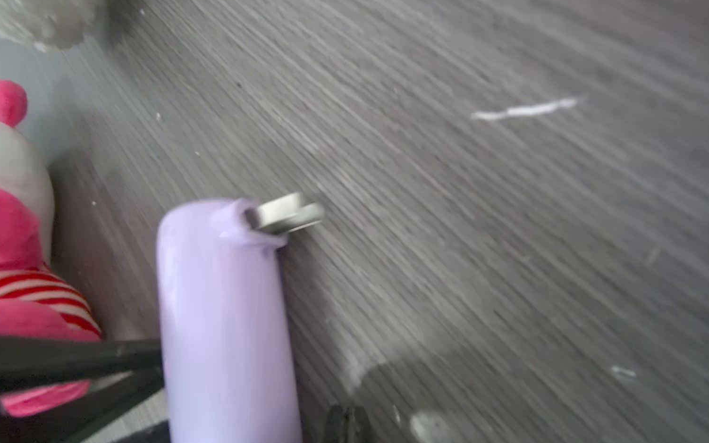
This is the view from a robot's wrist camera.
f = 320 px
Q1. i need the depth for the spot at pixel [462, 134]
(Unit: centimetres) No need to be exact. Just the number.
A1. 9

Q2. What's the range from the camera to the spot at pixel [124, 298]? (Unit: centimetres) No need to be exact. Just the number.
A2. 16

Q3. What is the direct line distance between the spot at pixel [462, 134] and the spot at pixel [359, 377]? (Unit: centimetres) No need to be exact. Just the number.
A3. 7

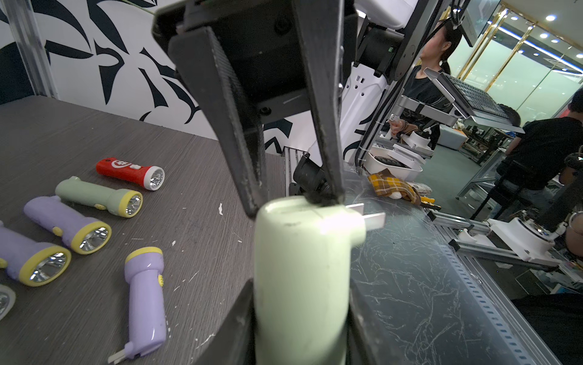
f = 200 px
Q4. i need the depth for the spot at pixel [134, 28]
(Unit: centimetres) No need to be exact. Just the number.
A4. 55

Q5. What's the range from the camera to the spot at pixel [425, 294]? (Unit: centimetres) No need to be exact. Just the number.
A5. 45

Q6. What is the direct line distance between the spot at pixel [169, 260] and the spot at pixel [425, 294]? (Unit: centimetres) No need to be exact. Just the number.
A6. 52

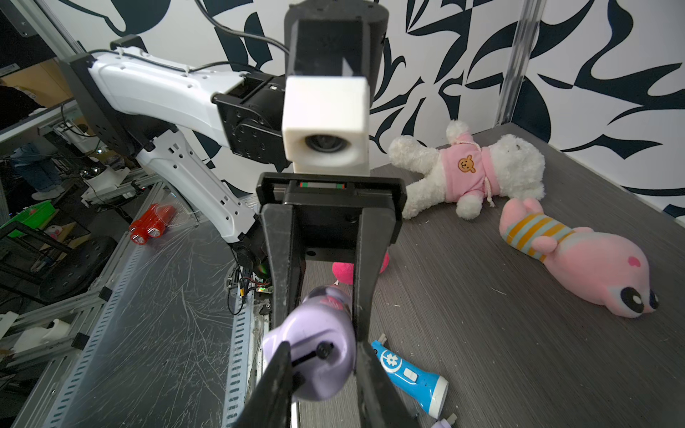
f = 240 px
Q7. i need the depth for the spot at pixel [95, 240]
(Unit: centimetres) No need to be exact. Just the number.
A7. 113

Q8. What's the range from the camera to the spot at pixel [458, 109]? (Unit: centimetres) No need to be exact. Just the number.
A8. 72

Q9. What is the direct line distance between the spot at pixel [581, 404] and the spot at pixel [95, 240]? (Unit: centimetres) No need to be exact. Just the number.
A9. 165

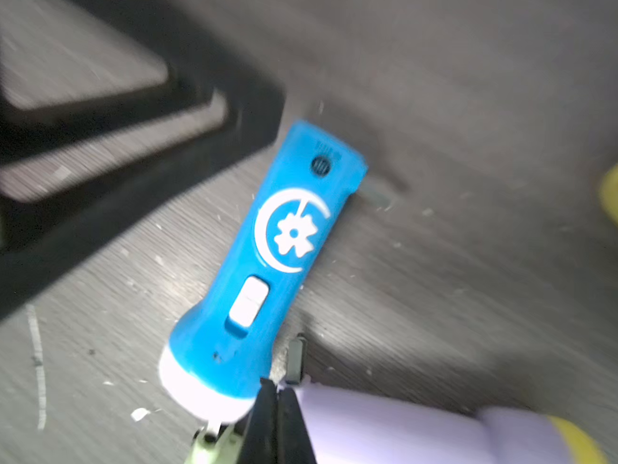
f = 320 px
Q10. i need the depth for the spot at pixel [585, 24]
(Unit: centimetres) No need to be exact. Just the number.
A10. 14

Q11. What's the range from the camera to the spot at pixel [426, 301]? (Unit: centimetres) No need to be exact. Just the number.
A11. 16

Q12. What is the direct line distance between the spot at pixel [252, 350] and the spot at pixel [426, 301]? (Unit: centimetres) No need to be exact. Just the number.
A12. 9

